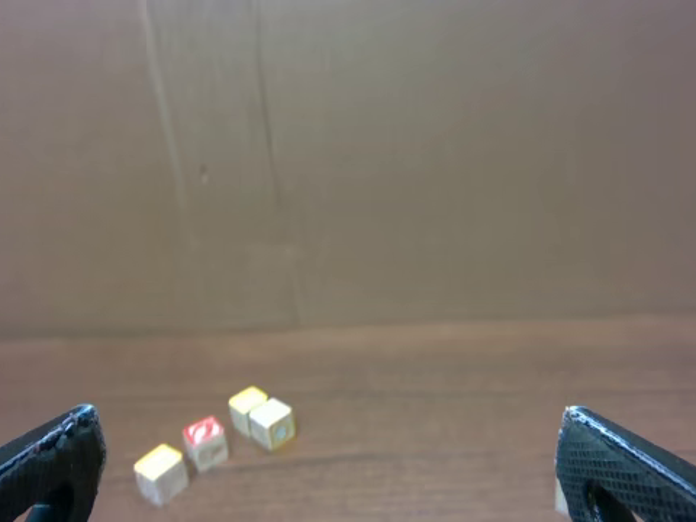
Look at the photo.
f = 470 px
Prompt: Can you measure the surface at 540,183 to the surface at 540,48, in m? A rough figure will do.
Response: 0.15 meters

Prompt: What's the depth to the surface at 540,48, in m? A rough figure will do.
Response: 0.54 meters

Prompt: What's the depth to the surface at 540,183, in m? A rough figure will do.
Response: 0.58 meters

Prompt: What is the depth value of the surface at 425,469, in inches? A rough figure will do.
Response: 16 inches

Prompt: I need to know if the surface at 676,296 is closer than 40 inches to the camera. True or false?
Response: true

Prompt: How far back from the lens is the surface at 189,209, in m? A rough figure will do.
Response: 0.65 meters

